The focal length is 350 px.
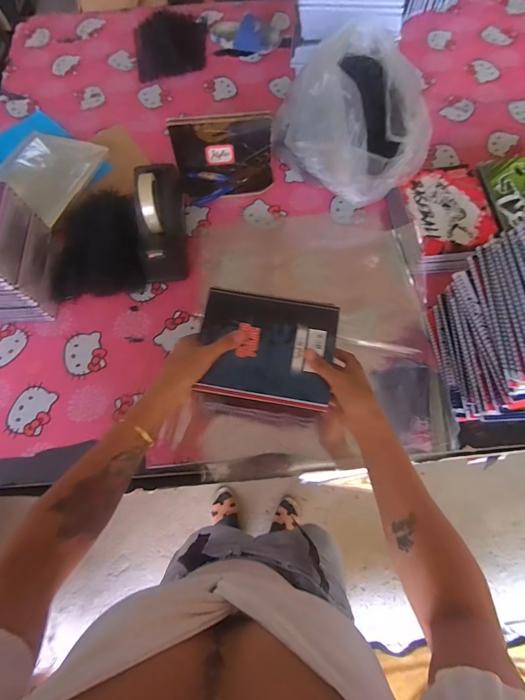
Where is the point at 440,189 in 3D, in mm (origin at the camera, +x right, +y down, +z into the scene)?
(342, -309, 677)

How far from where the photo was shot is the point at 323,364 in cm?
49.1

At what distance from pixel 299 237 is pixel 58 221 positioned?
501 millimetres

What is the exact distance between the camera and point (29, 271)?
23.15 inches

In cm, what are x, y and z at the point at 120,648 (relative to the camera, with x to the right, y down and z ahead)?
(-9.7, 20.3, 24.0)

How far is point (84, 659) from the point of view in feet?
0.75

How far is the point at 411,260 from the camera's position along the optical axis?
658 millimetres

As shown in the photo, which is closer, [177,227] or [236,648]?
[236,648]

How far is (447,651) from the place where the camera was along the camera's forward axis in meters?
0.34

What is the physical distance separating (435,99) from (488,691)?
1.07m

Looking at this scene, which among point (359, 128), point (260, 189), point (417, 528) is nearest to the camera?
point (417, 528)

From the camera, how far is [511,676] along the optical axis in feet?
0.98

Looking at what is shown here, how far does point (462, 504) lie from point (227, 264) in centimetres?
145.0

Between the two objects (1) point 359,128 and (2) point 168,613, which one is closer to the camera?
(2) point 168,613

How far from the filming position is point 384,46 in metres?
0.64

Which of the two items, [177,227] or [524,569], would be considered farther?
[524,569]

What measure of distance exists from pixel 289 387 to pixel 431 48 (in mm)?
1024

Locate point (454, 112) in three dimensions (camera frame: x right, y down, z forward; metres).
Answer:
(0.451, -0.559, 0.828)

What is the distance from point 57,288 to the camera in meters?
0.65

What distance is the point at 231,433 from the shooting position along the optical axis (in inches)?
37.96

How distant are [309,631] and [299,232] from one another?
2.131 feet

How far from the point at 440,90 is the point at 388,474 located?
944 mm

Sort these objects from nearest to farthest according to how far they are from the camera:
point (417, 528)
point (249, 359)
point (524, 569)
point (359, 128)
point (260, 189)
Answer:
point (417, 528)
point (249, 359)
point (359, 128)
point (260, 189)
point (524, 569)
